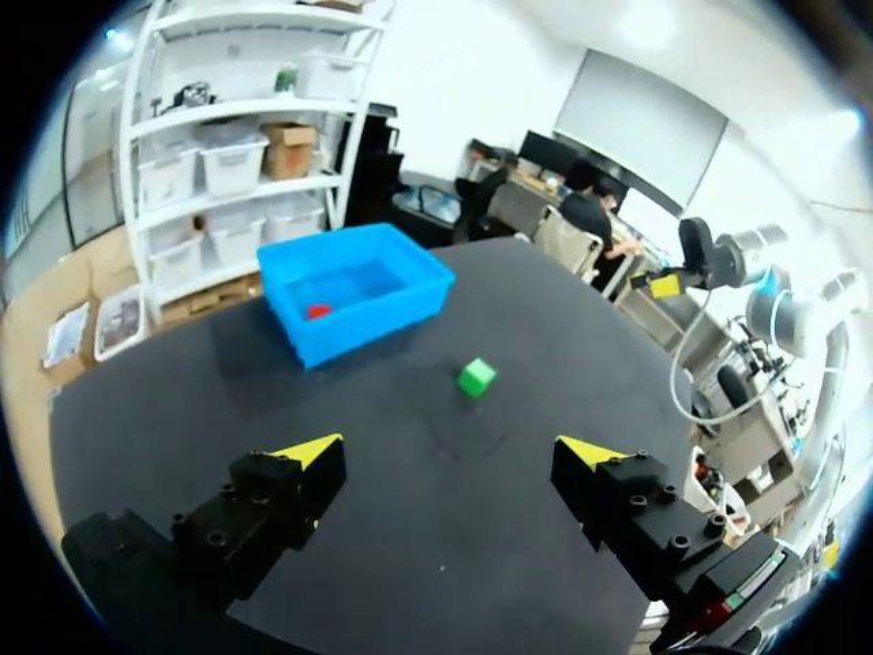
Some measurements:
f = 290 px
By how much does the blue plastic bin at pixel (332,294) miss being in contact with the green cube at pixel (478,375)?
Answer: ~3.7in
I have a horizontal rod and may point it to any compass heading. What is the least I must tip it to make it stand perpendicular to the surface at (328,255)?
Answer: ~4°
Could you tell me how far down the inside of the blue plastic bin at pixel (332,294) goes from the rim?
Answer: ~2.7in
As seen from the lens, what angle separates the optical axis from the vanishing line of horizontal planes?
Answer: ~40°
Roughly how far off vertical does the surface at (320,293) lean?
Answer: ~87°
